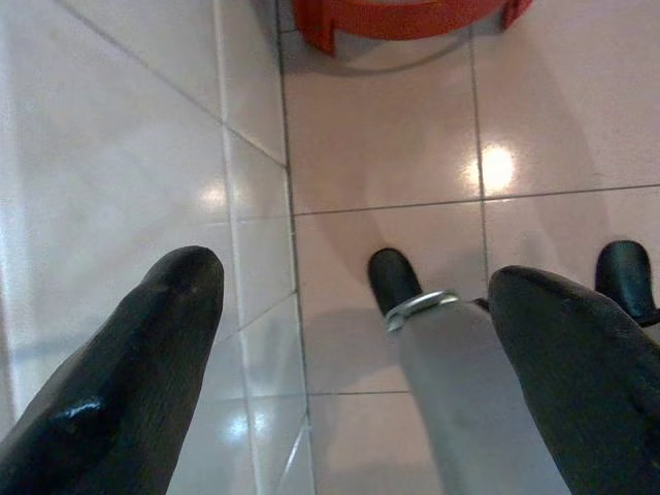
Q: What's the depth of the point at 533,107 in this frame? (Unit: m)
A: 0.614
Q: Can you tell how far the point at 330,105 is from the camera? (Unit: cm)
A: 64.3
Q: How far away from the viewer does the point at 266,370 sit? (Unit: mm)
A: 487
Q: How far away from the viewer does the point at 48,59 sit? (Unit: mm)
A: 191
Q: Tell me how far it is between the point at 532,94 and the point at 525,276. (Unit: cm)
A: 62.4
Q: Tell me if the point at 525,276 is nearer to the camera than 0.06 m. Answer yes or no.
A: No
